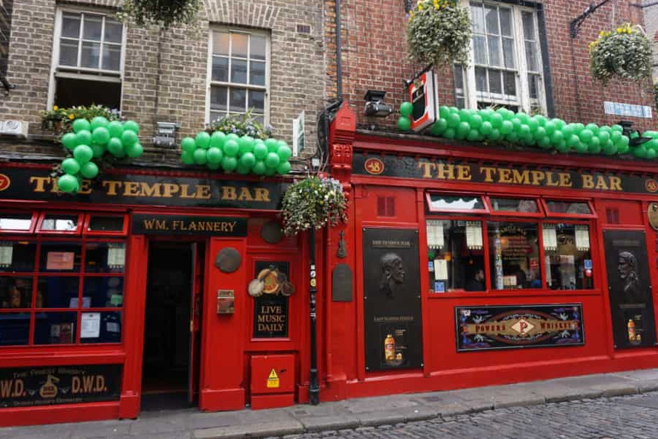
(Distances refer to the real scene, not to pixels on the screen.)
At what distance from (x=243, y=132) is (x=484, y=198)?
190 inches

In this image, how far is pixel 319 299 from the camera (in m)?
8.10

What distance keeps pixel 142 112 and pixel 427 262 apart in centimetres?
564

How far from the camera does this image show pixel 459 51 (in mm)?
8239

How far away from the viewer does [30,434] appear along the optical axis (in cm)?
618

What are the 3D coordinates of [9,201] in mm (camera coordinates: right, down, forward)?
(-4676, -260, 6854)

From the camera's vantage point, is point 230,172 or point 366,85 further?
point 366,85

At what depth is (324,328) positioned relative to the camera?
802cm

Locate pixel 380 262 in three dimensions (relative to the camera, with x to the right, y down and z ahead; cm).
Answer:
(92, 76, 848)

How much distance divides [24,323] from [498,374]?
798 cm

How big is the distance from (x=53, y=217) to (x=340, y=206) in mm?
4413

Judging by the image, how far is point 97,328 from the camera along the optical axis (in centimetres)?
721

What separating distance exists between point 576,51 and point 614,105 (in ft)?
4.96

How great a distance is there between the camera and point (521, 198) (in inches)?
379

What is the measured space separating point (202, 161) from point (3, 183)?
2.87 meters

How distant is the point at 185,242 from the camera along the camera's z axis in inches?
336

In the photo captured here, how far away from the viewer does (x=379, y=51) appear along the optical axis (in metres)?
9.33

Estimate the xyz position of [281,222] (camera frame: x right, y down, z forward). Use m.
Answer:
(-0.83, 0.04, 8.21)

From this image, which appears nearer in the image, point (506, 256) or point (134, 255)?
point (134, 255)

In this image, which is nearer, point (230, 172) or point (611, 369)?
point (230, 172)

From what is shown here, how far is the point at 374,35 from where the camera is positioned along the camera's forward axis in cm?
935
